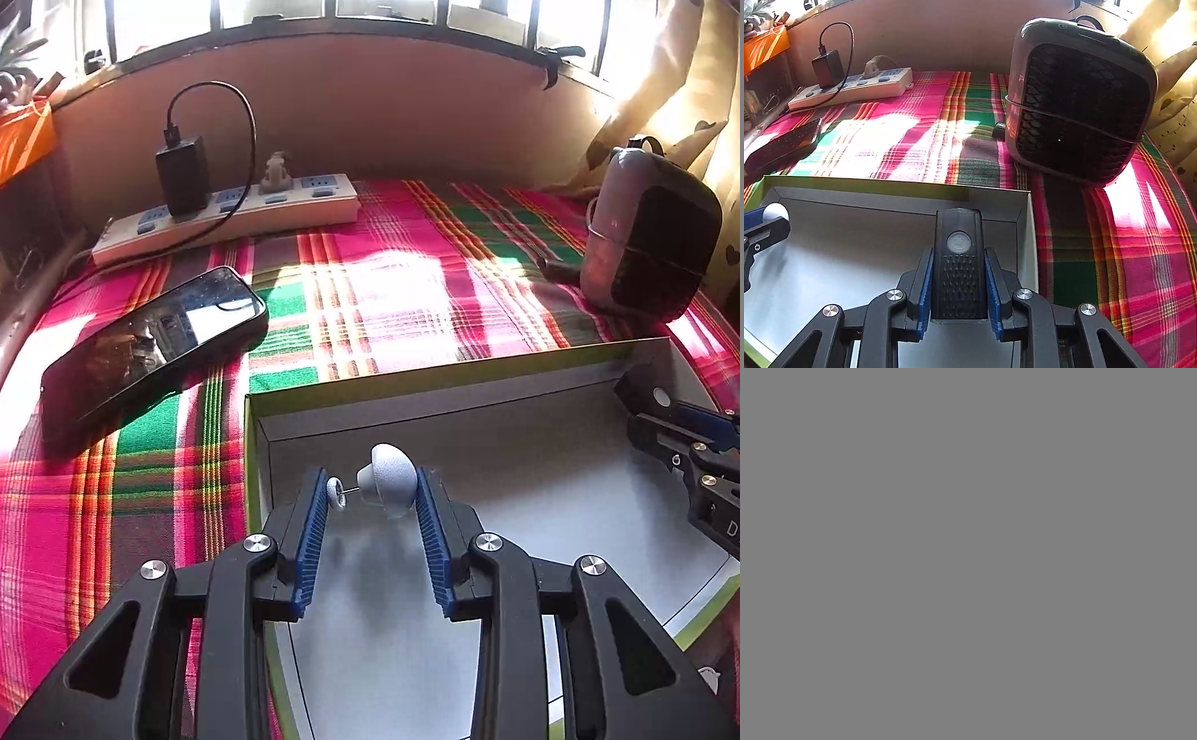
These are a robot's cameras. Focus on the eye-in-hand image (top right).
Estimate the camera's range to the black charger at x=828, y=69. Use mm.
~272 millimeters
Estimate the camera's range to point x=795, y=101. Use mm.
~288 millimeters
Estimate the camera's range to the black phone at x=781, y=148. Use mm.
~206 millimeters
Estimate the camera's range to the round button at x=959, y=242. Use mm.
~112 millimeters
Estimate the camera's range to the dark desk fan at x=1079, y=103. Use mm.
~128 millimeters
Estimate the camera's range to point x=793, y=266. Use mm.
~117 millimeters
